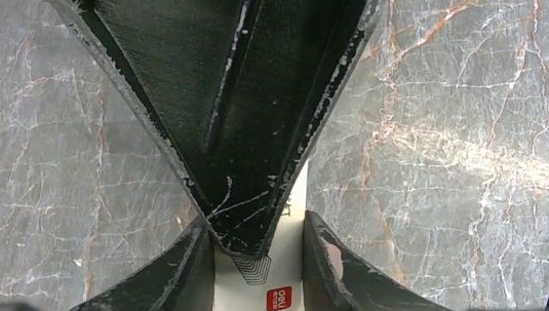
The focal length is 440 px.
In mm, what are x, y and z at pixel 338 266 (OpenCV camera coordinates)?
(14, 24, 96)

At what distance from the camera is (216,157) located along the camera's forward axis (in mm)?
114

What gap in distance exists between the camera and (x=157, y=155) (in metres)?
0.220

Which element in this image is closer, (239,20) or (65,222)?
(239,20)

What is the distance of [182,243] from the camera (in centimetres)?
11.2

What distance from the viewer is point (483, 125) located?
205 millimetres

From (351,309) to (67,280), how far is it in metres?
0.191

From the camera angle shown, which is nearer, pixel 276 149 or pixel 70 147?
pixel 276 149

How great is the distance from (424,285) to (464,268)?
19 millimetres

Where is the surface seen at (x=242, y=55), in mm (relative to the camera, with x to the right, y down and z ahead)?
(-7, -22, 100)

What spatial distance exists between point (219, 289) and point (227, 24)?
0.250ft

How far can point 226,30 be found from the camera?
3.81 inches

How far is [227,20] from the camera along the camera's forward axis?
96 mm

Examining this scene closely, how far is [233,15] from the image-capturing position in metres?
0.095

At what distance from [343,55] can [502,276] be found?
0.504 ft

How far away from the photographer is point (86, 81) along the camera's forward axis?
0.750ft

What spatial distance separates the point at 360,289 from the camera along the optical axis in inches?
3.26

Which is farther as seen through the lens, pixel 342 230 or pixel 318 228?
pixel 342 230

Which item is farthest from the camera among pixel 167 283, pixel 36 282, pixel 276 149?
pixel 36 282

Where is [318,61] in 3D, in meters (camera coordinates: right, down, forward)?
(0.010, -0.021, 0.098)

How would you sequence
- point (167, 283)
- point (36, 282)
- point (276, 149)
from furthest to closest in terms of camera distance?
point (36, 282) > point (276, 149) > point (167, 283)

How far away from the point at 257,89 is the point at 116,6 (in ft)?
0.116

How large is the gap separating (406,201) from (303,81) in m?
0.122
